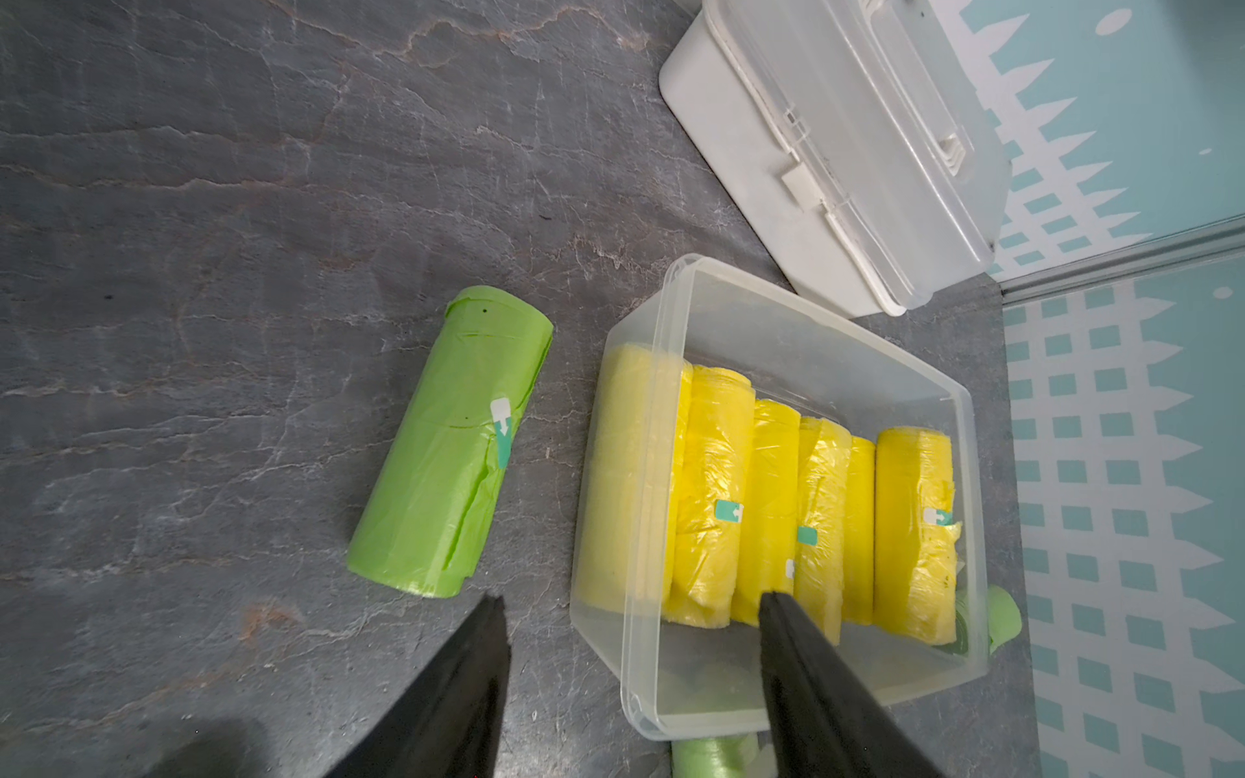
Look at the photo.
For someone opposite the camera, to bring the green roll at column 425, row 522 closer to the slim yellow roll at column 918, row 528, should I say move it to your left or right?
Left
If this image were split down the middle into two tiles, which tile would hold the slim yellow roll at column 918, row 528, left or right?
Right
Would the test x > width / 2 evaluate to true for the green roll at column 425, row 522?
No
